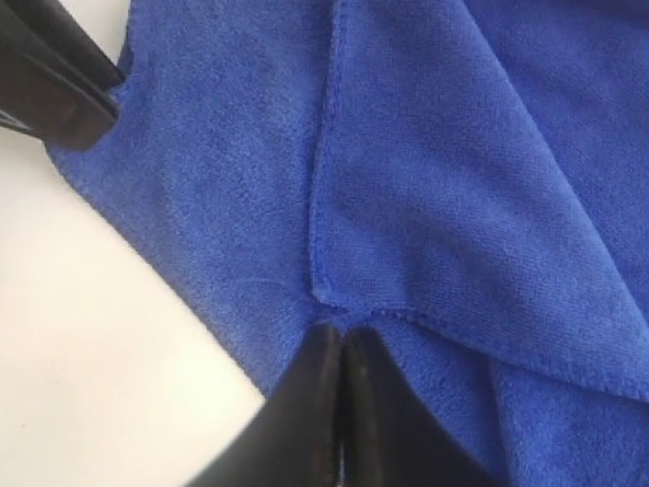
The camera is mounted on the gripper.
<question>Which lies at a shorter distance from the camera: the spot at pixel 268,482 or the towel located at 468,185?</question>
<answer>spot at pixel 268,482</answer>
<question>Could you estimate how far the spot at pixel 264,20 is from the camera? I need it in cm. Leave out the unit.</question>
<answer>24.6</answer>
<question>closest to cam between the spot at pixel 572,482 and the spot at pixel 224,278?</question>
<answer>spot at pixel 572,482</answer>
<question>Any idea how far the spot at pixel 244,279 is from the towel located at 468,185? I need it in cm. Leave out the unit.</question>
<answer>9.2</answer>
<question>What distance is the spot at pixel 244,279 from the camera at? I need it in cm. Leave out the unit.</question>
<answer>24.3</answer>
<question>How far away from the viewer does the spot at pixel 132,244 sit? I need it in cm. Leave out the unit.</question>
<answer>25.7</answer>
